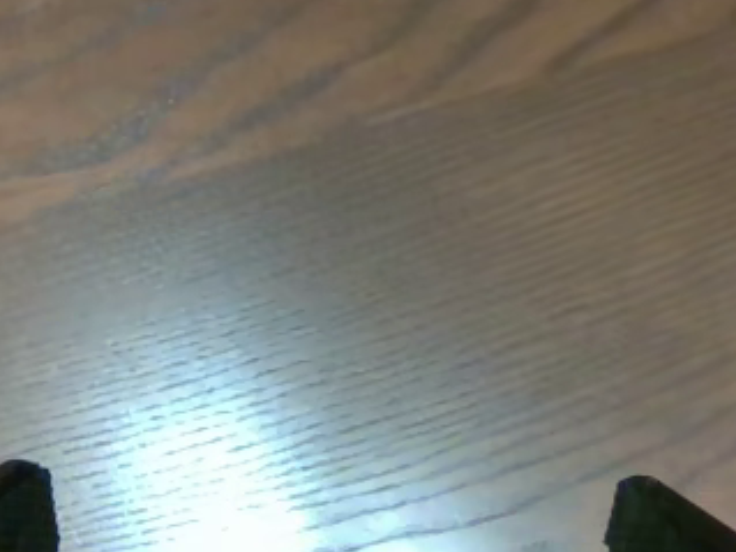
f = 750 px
Operator: Please give distance of the spot at (603, 296) from the spot at (234, 296). (in cm)
Robot: 13.9cm
Operator: In this picture, how far from the camera is the spot at (268, 100), in cm?
Robot: 26.3cm
Operator: Say the depth of the spot at (552, 197). (in cm)
Robot: 27.6cm
Operator: Measure how far the spot at (125, 409) and the spot at (552, 197) are from each other. (in cm)
Robot: 18.2cm
Operator: How far does the camera sit from the spot at (95, 1), in cm?
Robot: 25.1cm
